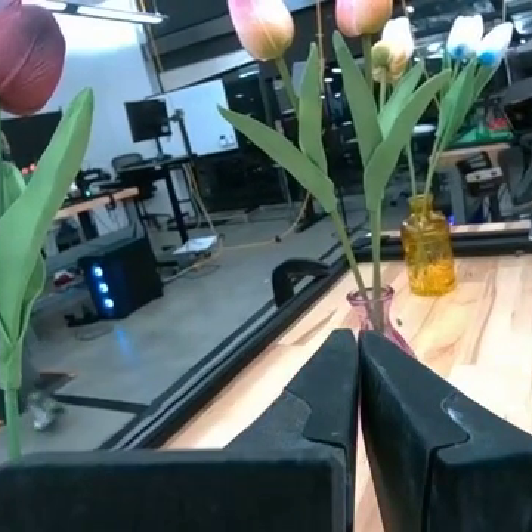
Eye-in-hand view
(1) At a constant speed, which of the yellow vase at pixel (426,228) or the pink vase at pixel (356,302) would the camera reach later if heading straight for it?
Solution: The yellow vase.
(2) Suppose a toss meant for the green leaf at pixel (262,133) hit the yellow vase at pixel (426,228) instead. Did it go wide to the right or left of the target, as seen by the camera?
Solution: Right.
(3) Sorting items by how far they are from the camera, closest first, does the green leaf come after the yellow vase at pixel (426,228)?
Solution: No.
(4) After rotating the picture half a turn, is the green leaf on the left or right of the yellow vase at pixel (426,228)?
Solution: Right.
